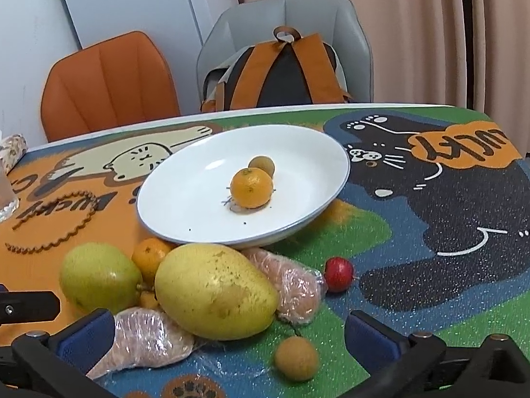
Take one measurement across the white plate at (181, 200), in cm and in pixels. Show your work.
Real size ≈ 19.8 cm
Edges: (137, 202), (348, 173)
Size in the image = sqrt((348 - 137)^2 + (202 - 173)^2) = 213 px
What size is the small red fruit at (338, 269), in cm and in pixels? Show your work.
Real size ≈ 2.5 cm
Edges: (338, 257), (338, 292)
Size in the image = 292 - 257 = 35 px
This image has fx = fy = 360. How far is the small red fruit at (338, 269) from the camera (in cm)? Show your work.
Depth = focal length * real size / size in the image = 360 * 2.5 / 35 = 25.7 cm
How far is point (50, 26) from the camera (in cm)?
107.0
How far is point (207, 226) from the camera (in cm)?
34.1
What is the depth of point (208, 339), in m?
0.241
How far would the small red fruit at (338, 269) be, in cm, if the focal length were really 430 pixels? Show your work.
Depth = focal length * real size / size in the image = 430 * 2.5 / 35 = 30.7 cm
